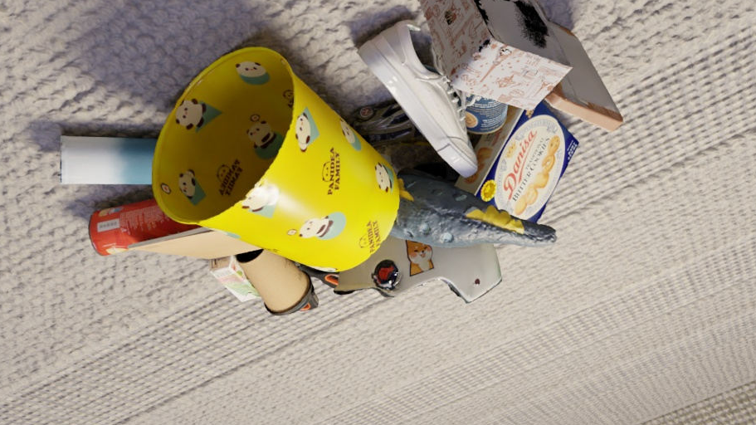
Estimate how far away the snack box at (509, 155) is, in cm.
115.3
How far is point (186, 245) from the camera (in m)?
1.117
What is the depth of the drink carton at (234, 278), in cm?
128.9
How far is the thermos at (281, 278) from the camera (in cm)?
127.9
